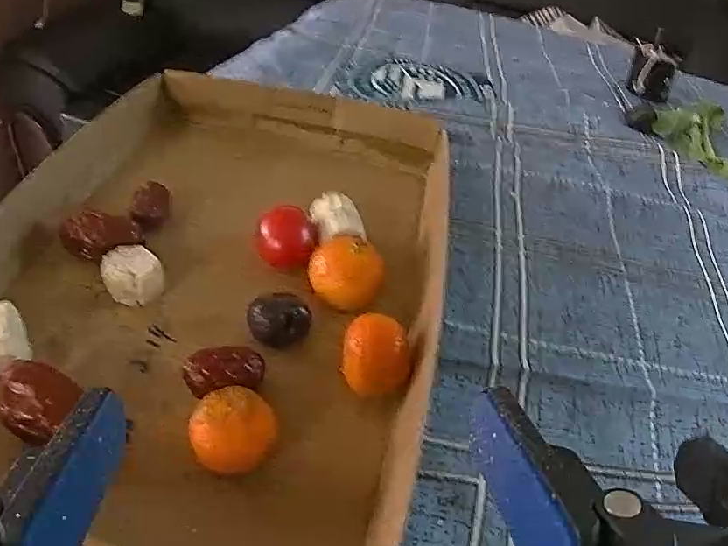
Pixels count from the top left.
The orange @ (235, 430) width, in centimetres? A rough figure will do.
Around 3 cm across.
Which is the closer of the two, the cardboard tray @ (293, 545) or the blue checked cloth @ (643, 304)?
I'd say the cardboard tray.
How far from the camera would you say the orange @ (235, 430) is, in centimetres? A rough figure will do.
Around 17 cm.
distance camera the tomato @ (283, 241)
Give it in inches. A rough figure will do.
About 10 in.
